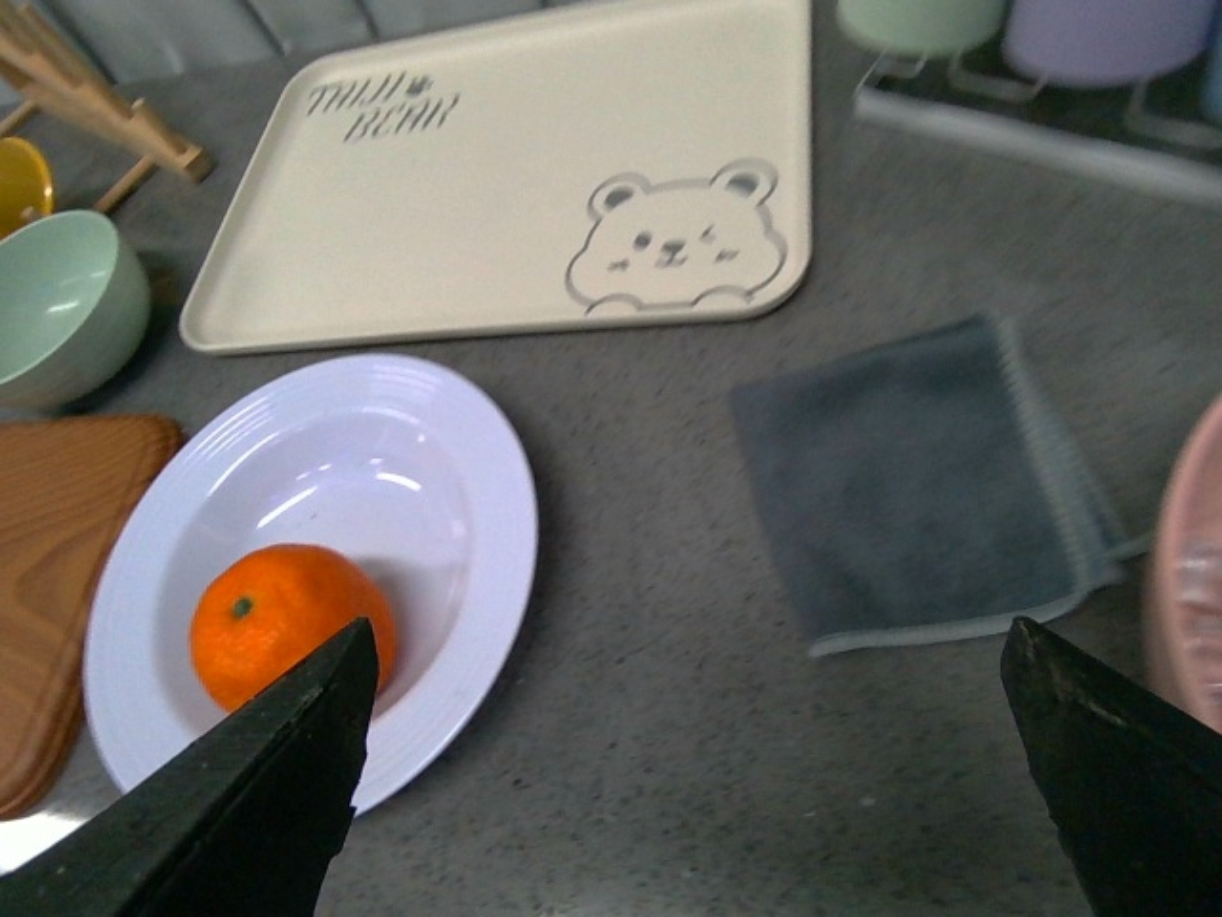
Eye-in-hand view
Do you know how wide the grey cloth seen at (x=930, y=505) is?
12.1 cm
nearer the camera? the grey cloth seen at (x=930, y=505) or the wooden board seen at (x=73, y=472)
the grey cloth
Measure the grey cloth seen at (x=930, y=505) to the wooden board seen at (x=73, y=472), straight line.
45.5 cm
